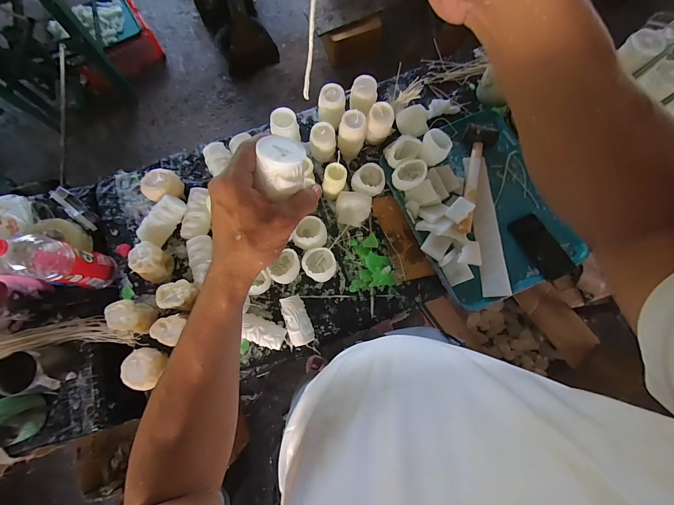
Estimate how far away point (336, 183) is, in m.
0.739
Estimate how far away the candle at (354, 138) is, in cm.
78.1
